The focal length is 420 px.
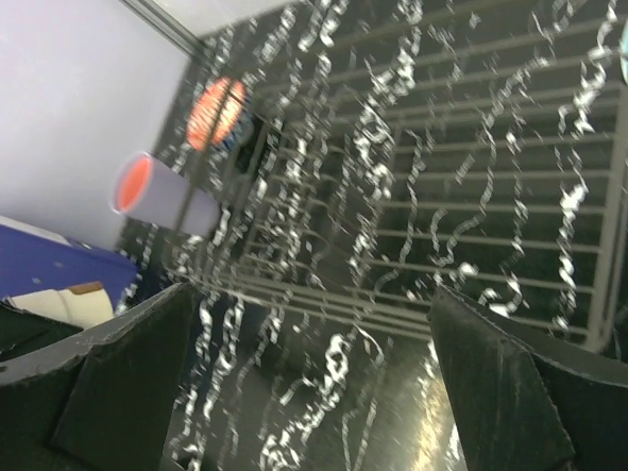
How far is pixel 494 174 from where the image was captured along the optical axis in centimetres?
38.1

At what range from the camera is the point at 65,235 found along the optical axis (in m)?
0.727

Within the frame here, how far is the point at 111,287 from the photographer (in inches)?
26.40

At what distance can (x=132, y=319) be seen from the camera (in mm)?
108

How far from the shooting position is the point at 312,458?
15.46 inches

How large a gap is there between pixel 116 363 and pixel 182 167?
0.668 meters

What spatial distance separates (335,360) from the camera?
41.5cm

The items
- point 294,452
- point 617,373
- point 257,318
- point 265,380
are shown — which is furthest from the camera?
point 257,318

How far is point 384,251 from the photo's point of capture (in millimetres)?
424

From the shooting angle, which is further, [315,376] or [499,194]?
[315,376]

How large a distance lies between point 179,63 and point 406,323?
73.9cm

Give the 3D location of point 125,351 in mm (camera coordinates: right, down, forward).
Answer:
(-45, 28, 98)

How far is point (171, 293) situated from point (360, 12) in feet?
1.846

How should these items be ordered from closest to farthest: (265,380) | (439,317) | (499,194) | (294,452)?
(439,317) < (499,194) < (294,452) < (265,380)

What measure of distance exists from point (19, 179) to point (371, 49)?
0.586 m

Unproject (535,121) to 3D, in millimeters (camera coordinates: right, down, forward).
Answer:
(201, -103, 377)

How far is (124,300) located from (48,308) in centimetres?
30.0

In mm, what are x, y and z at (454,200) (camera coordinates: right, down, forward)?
(134, -33, 398)

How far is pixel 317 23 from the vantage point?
62.9 cm

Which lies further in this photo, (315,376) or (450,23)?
(450,23)

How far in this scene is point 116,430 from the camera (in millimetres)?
92

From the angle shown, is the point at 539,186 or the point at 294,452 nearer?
the point at 539,186

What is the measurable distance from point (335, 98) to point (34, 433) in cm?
53.1
